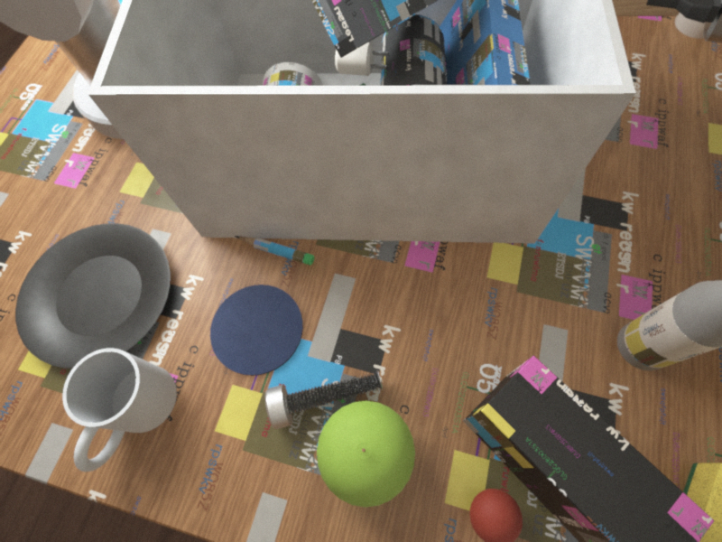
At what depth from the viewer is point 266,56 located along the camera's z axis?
592mm

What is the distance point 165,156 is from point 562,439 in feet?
1.29

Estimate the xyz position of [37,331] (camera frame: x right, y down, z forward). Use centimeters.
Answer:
(-34.2, 6.3, 47.5)

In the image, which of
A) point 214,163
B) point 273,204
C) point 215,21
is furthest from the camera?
point 215,21

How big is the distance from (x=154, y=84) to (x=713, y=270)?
0.59 meters

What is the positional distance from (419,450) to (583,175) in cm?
36.7

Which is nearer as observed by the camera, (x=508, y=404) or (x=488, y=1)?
(x=508, y=404)

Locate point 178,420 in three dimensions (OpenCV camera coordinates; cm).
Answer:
(-18.0, 14.7, 44.3)

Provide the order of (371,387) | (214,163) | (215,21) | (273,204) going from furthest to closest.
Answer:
(215,21), (273,204), (371,387), (214,163)

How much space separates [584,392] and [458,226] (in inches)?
8.01

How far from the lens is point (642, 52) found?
1.983ft

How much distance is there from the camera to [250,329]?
1.550ft

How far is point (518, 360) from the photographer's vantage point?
450 millimetres

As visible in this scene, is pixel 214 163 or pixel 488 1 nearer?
pixel 214 163

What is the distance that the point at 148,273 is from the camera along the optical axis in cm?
49.8

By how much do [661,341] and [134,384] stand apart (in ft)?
1.63

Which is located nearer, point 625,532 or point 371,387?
point 625,532

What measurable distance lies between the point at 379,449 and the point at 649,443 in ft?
0.85

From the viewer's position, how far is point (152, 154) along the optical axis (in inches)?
15.09

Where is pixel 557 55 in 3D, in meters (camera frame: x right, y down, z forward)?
(0.185, -0.203, 0.424)

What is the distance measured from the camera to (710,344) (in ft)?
1.14

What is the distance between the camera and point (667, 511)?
315mm

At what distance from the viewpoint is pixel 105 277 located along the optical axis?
1.656 feet
